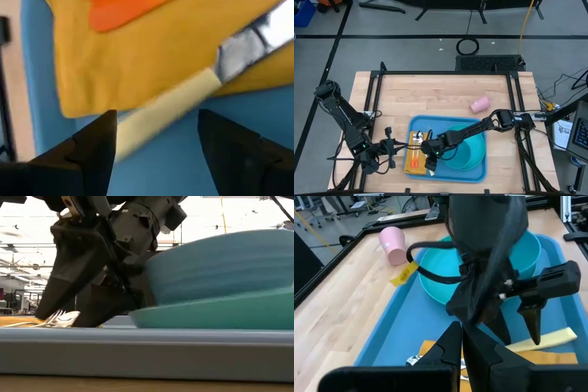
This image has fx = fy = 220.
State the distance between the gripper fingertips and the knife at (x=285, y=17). 69 mm
